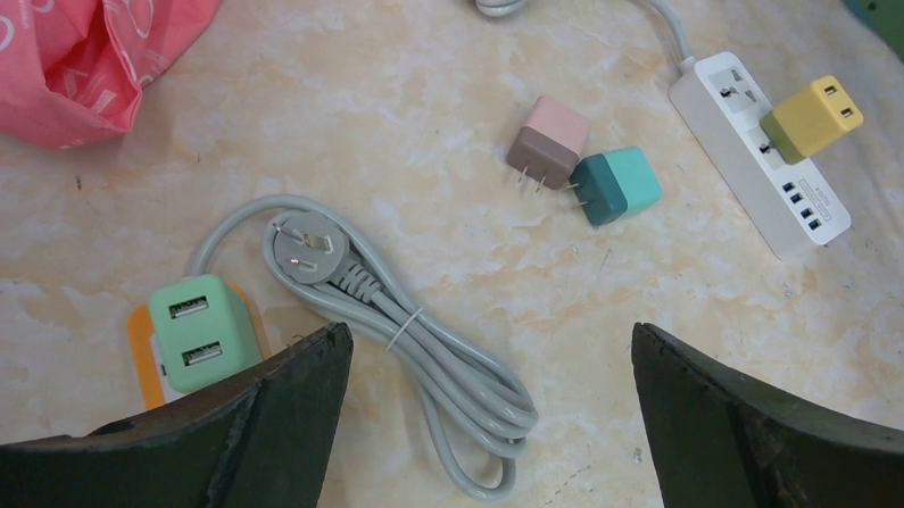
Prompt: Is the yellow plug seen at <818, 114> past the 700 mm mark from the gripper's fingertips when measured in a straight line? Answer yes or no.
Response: No

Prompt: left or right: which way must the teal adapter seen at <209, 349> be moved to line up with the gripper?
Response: right

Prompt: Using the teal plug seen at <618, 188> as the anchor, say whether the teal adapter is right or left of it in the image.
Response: left

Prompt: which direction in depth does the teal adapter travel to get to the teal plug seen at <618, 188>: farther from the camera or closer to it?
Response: farther

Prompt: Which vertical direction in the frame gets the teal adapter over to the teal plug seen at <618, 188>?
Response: up

